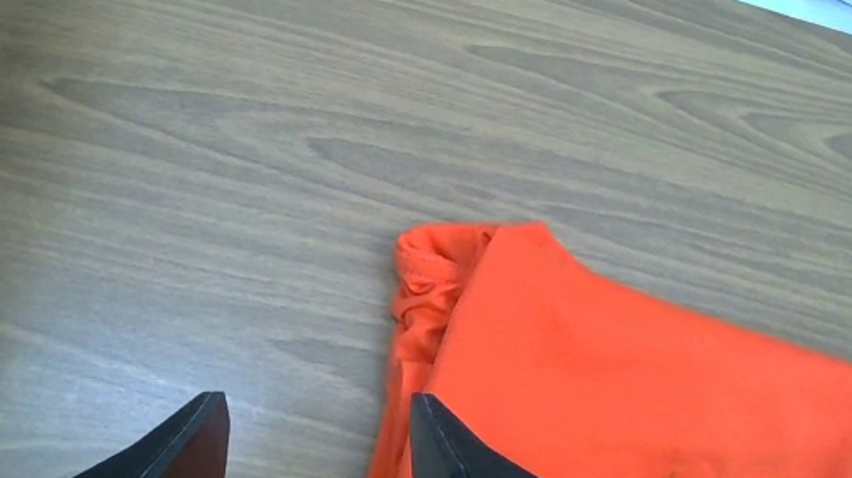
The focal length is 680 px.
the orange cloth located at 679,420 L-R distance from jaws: 14 centimeters right
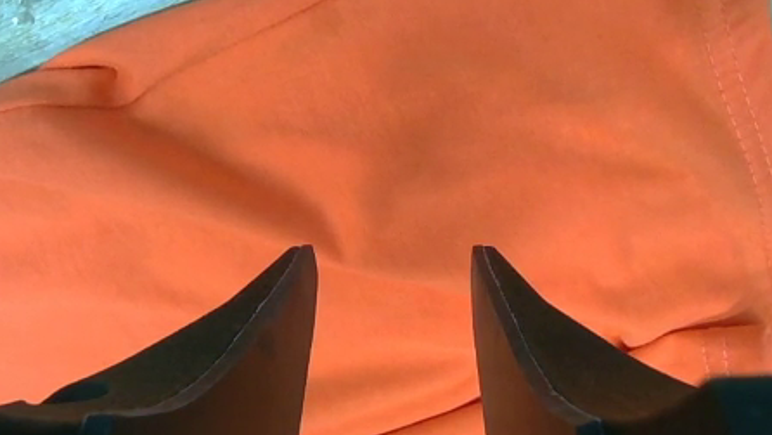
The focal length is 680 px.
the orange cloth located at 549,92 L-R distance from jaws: 4 centimeters right
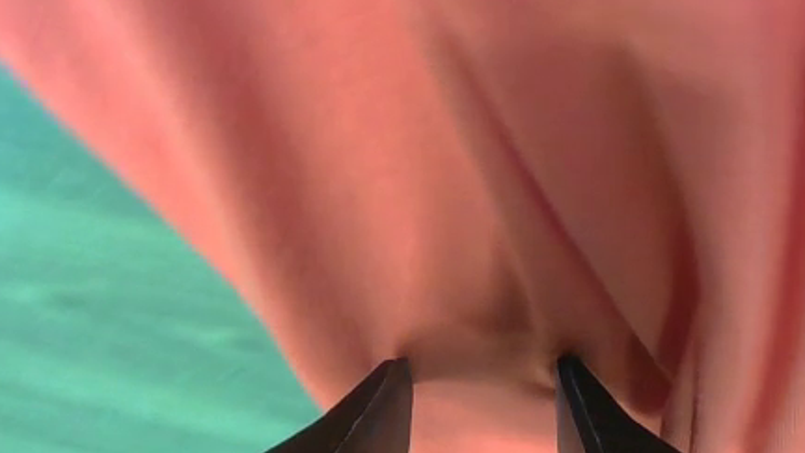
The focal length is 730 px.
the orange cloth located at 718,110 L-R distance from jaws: 4 centimeters right
